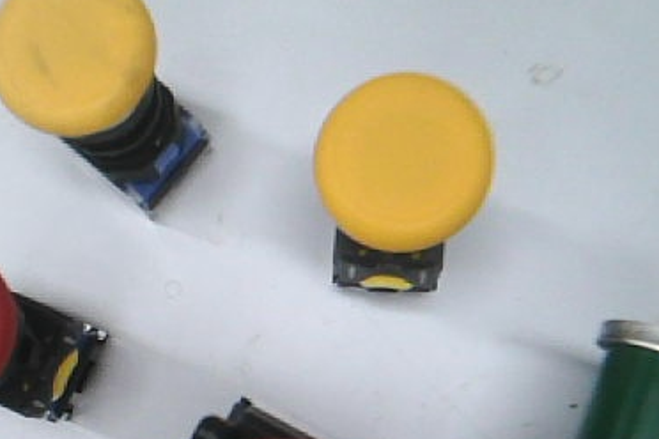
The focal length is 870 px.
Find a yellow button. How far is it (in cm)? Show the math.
Location: (404, 151)
Edges: (339, 226), (467, 98)
Size in the image = √((467 - 339)² + (226 - 98)²) = 181 px
Actual size ≈ 3.8 cm
Depth = focal length × actual size / size in the image = 870 × 3.8 / 181 = 18.3 cm
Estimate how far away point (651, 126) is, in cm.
25.9
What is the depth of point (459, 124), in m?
0.186
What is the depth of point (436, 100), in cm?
18.6
